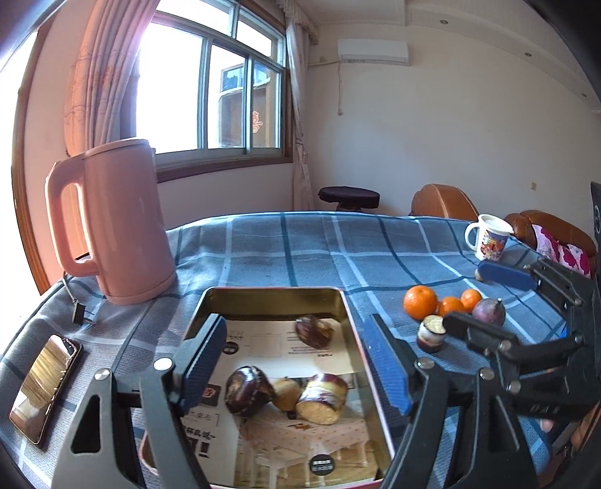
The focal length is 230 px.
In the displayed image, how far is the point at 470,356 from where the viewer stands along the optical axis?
189mm

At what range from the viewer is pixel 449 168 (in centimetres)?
193.5

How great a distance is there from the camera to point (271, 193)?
209.3cm

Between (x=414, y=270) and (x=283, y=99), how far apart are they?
2.295 m

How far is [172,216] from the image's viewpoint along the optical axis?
3.684 feet

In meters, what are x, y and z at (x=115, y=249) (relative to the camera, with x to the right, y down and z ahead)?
(-0.245, -0.011, 0.247)

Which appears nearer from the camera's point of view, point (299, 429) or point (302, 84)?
point (299, 429)

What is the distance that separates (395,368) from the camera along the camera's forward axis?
0.264ft

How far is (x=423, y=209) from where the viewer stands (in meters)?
1.609

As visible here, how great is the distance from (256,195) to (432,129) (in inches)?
78.22

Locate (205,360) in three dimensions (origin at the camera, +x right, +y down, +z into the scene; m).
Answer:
(-0.038, 0.044, 0.087)

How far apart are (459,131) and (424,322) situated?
2636 millimetres

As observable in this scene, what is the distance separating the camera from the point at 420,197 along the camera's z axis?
1714 mm

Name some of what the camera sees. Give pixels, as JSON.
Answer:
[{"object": "curtained window", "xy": [210, 94]}]

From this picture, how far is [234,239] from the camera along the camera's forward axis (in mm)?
406

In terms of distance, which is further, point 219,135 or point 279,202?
point 279,202

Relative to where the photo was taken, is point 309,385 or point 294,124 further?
point 294,124

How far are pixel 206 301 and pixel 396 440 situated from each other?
0.226 metres
